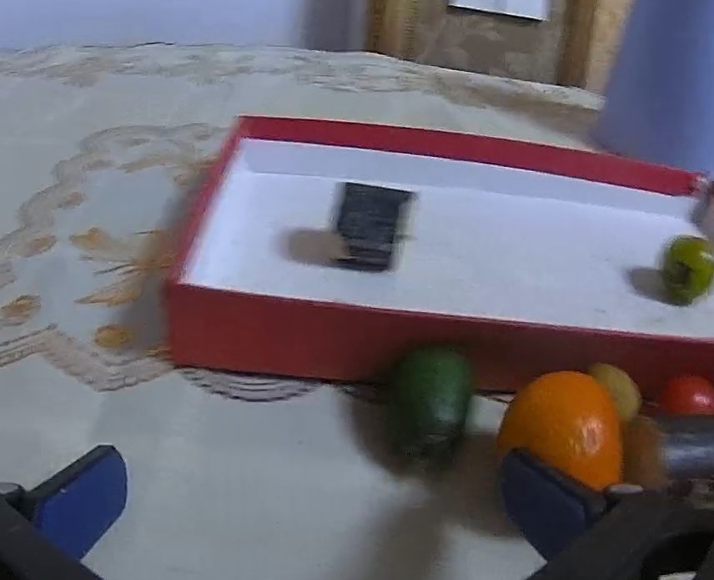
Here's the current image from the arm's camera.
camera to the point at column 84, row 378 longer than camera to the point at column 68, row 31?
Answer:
nope
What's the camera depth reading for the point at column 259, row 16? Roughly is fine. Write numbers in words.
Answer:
nine hundred twenty-five millimetres
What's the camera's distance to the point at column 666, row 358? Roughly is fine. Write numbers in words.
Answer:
two hundred five millimetres
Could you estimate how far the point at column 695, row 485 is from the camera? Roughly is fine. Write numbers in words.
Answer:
one hundred fifty-eight millimetres
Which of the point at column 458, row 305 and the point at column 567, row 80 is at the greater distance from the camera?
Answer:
the point at column 567, row 80
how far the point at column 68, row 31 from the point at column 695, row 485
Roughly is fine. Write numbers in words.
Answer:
one thousand six millimetres
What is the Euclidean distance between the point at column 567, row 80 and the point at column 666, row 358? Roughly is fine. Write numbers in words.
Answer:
nine hundred thirty-five millimetres
